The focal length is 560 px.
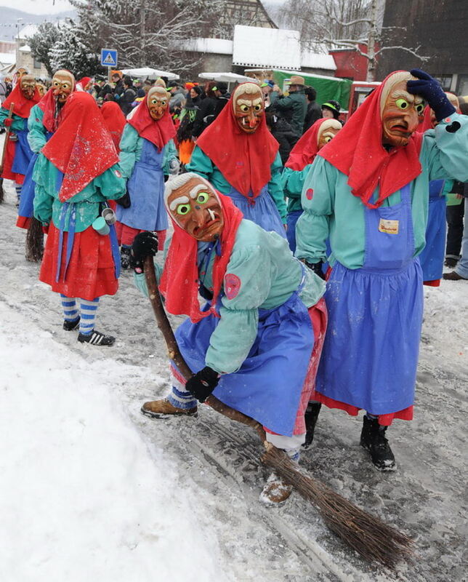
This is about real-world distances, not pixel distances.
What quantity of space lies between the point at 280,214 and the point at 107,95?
9.34m

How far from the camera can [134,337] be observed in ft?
15.0

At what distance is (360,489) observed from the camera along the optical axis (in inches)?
116

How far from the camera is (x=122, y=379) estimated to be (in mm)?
3838

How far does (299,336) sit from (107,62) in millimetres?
12440

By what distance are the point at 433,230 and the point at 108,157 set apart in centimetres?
265

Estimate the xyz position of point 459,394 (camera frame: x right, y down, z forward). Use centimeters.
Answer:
(165, 76, 412)

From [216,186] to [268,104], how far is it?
19.6ft

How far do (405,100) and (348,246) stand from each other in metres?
0.74

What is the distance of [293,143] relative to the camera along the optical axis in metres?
8.31

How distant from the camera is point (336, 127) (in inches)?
187

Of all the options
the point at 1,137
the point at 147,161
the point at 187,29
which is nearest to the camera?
the point at 147,161

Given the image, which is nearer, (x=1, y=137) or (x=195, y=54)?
(x=1, y=137)

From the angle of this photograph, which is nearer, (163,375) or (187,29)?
(163,375)

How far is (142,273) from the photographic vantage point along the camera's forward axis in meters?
3.07

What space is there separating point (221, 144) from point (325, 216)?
1599 millimetres

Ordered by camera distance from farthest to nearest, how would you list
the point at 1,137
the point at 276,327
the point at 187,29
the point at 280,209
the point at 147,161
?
the point at 187,29
the point at 1,137
the point at 147,161
the point at 280,209
the point at 276,327

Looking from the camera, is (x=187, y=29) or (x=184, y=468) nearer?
(x=184, y=468)

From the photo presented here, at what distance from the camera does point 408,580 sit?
2.40 meters

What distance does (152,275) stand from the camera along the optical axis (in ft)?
9.82

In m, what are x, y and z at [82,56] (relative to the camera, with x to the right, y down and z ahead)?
(-7.06, -10.91, 26.27)

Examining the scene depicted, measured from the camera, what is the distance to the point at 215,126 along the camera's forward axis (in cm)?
432

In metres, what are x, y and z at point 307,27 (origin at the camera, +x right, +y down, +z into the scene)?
(3.99, -14.25, 30.50)
